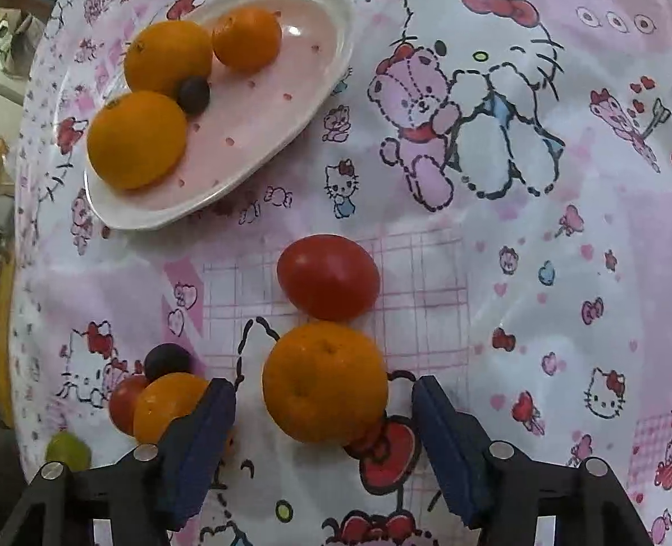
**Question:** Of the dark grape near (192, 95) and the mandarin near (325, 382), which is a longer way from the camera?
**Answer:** dark grape

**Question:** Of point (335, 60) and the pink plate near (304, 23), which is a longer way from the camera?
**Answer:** pink plate near (304, 23)

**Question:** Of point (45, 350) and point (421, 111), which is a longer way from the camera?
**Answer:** point (45, 350)

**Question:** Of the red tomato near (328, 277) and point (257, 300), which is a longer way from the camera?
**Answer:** point (257, 300)

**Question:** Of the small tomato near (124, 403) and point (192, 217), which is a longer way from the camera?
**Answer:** point (192, 217)

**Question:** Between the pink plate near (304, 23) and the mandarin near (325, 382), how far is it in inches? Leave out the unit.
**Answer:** 8.0

